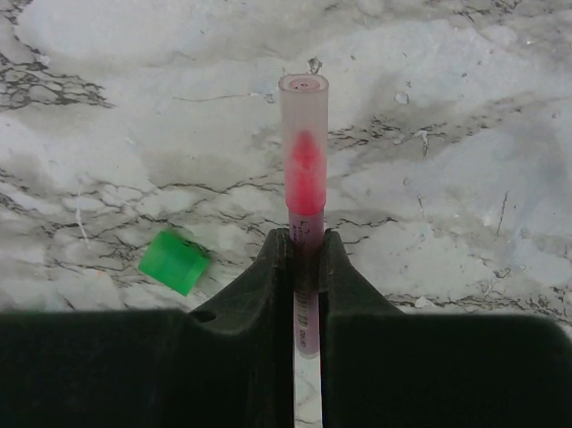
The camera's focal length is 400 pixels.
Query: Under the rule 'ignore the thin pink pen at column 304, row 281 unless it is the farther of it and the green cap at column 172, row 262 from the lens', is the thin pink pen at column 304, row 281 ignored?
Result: yes
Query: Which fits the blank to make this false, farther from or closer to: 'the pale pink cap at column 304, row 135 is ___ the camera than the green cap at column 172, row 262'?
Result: farther from
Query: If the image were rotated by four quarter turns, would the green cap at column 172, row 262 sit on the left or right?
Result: left
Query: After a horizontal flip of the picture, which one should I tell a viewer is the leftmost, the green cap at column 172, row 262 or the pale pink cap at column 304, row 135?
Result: the pale pink cap
